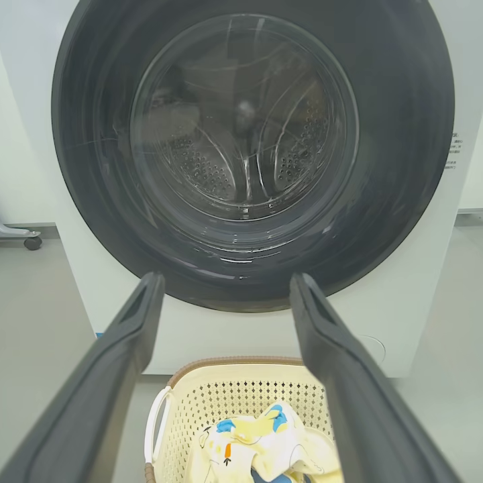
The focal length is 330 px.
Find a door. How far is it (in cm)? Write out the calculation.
Position in the image: (400, 133)
Edge pixels: (58, 156), (447, 156)
Span in the image = 447 − 58 = 389 px
Physical span ≈ 46.7 cm
Distance = focal length × physical span ÷ span in the image = 330 × 46.7 ÷ 389 = 39.6 cm
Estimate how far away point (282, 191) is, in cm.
48.6
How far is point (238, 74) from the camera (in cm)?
40.6
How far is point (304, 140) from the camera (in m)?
0.443
